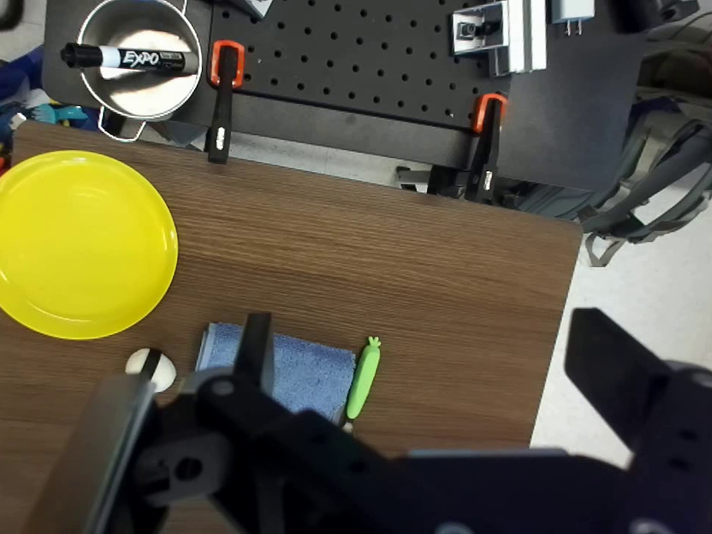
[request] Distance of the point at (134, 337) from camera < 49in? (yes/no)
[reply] yes
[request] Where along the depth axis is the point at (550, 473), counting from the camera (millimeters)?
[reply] 92mm
